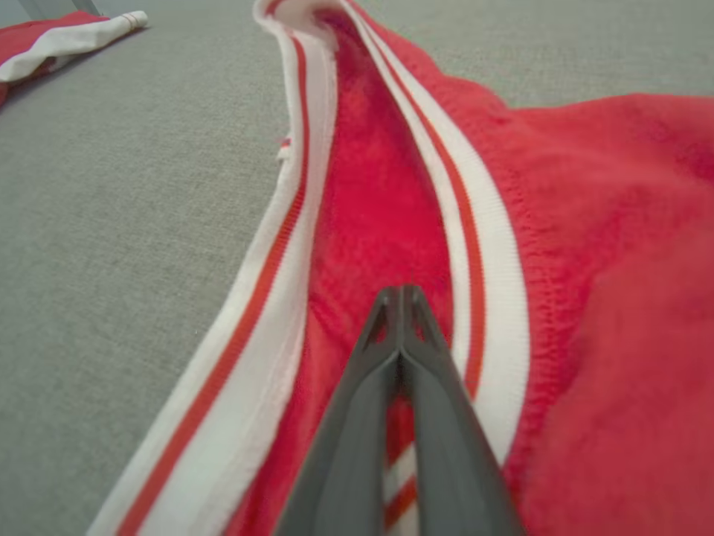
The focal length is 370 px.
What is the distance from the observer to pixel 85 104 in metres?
0.254

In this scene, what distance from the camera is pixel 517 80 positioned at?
6.82 inches

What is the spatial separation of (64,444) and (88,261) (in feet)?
0.244

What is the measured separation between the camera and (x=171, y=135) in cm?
20.4

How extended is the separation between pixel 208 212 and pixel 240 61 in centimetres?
14.2

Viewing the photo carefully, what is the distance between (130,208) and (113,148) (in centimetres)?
6.1

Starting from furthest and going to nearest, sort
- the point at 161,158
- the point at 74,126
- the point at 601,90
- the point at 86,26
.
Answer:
the point at 86,26 → the point at 74,126 → the point at 161,158 → the point at 601,90

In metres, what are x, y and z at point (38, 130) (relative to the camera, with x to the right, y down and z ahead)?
(-0.209, -0.090, 0.248)

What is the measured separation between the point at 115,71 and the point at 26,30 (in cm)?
13.4

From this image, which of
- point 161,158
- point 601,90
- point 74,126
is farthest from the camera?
point 74,126

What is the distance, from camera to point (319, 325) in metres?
0.113

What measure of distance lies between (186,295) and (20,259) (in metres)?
0.099

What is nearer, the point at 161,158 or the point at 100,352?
the point at 100,352

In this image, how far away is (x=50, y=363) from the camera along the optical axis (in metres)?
0.137

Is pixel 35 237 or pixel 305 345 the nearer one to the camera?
pixel 305 345

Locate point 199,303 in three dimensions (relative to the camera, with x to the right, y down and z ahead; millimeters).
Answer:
(-56, 13, 134)

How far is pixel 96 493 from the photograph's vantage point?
105 millimetres

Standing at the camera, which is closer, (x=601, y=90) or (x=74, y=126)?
(x=601, y=90)

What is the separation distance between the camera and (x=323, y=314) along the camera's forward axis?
0.114m

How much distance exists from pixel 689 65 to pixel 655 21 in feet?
0.180

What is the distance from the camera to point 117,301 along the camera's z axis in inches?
5.67

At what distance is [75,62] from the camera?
31.6cm

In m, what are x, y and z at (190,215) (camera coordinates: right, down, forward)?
(-0.071, -0.022, 0.162)
